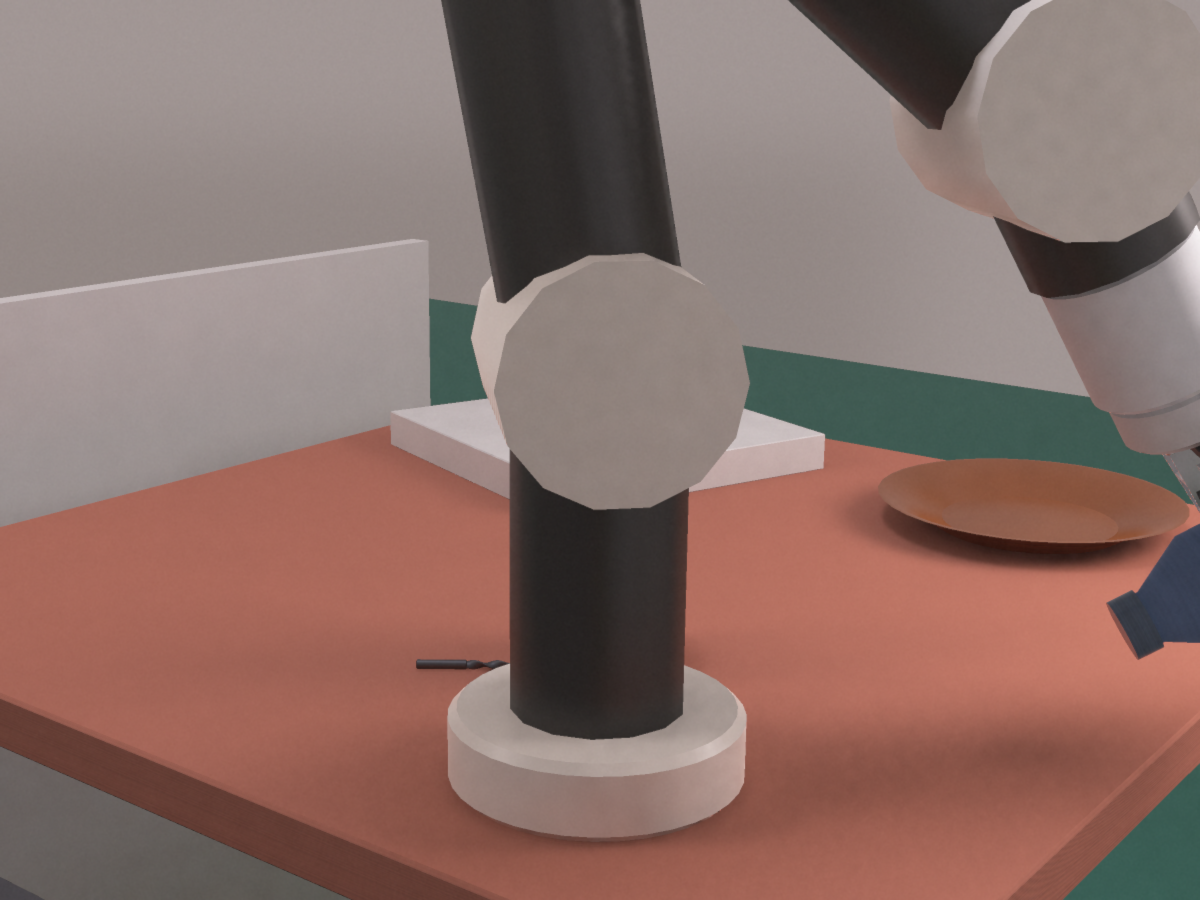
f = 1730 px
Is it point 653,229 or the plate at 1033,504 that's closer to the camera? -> In this photo, of point 653,229 and the plate at 1033,504, the one closer to the camera is point 653,229.
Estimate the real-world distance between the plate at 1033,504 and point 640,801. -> Measured point to point, the plate at 1033,504 and point 640,801 are 57.0 cm apart.
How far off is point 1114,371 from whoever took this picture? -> Point 1114,371 is at a depth of 74.0 cm.
